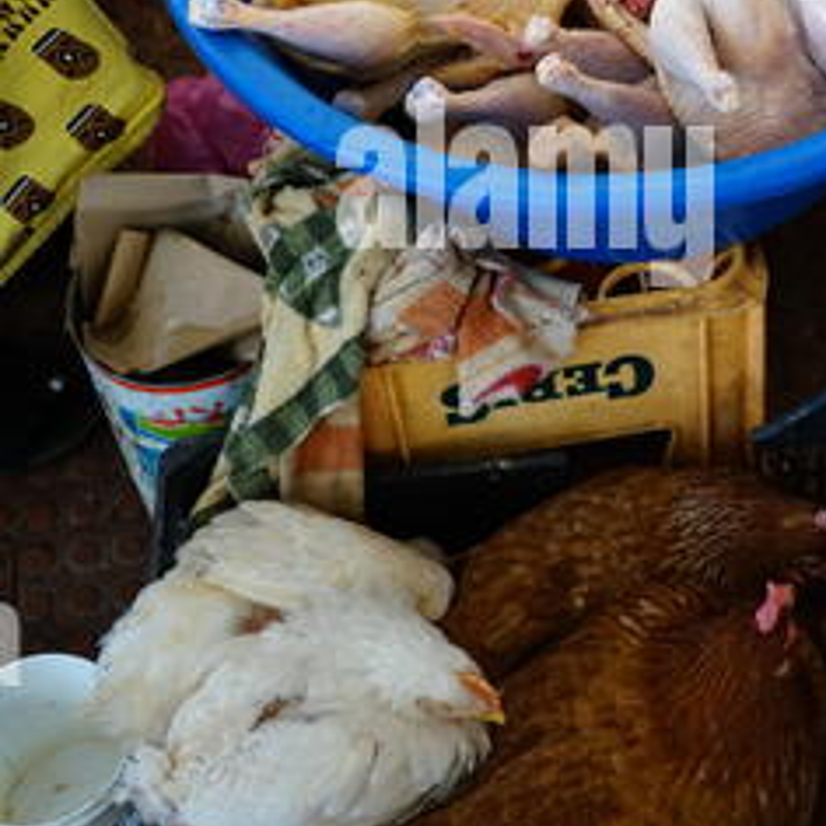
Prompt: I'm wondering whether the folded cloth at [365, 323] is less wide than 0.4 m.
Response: Yes.

